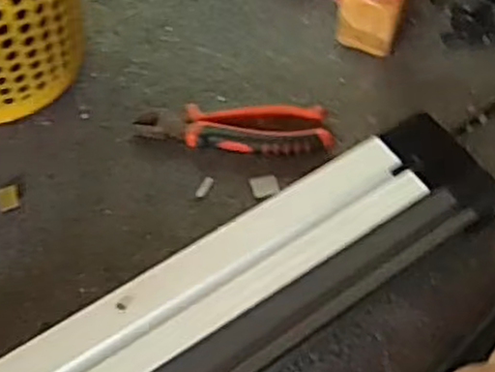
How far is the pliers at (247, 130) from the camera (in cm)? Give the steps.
Edges: (134, 130), (331, 130)
Physical size across the view ≈ 15.2 cm
Apparent size = 331 − 134 = 197 px
Focal length ≈ 730 px
Distance from the camera = focal length × physical size ÷ apparent size = 730 × 15.2 ÷ 197 = 56.3 cm
